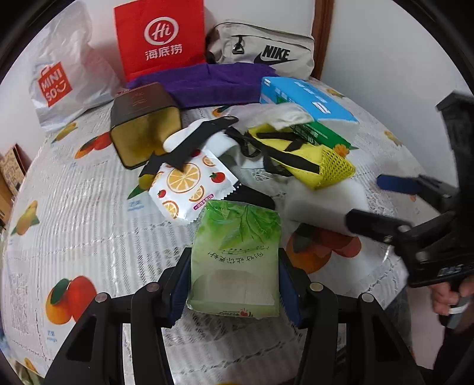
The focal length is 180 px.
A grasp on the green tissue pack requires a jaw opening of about 0.051 m.
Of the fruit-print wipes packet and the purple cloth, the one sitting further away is the purple cloth.
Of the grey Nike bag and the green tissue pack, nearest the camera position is the green tissue pack.
